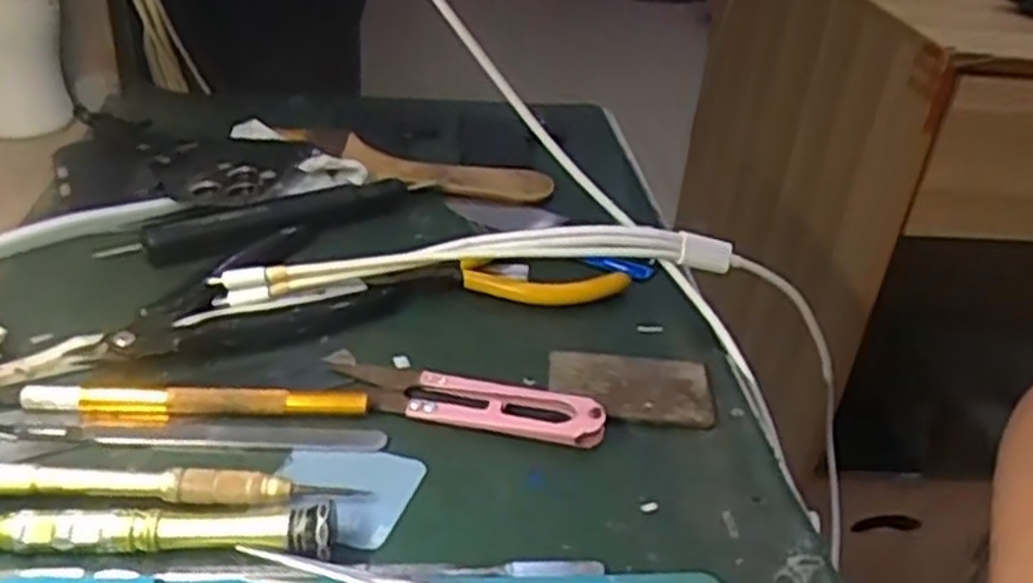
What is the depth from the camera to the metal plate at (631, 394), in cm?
32.9
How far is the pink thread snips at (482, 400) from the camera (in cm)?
31.2
